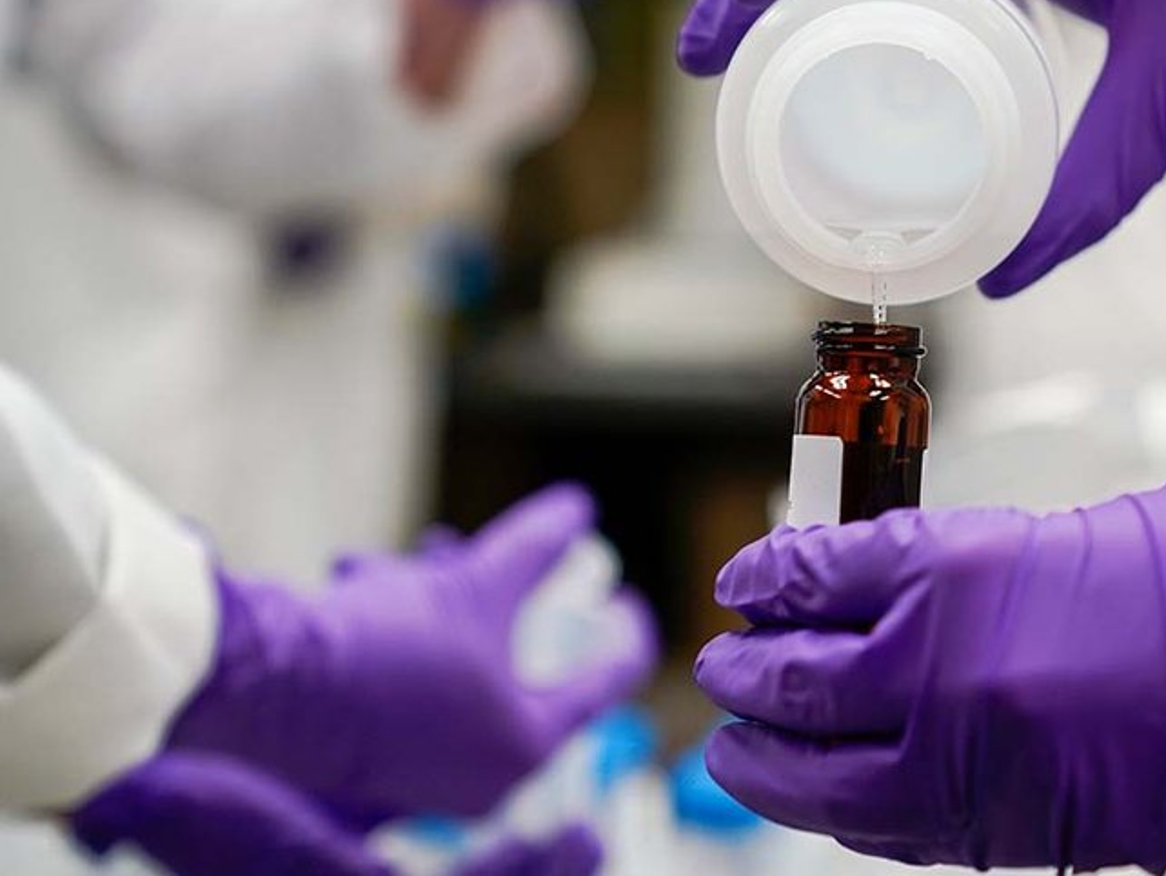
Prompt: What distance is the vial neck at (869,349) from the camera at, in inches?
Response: 25.6 in

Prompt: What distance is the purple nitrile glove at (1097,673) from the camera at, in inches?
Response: 24.5 in

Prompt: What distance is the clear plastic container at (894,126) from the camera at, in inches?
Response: 26.7 in

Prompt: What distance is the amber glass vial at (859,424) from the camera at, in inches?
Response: 25.9 in

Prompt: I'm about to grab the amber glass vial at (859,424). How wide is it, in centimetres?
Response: 3.1 cm

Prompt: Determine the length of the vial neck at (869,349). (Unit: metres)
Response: 0.027 m

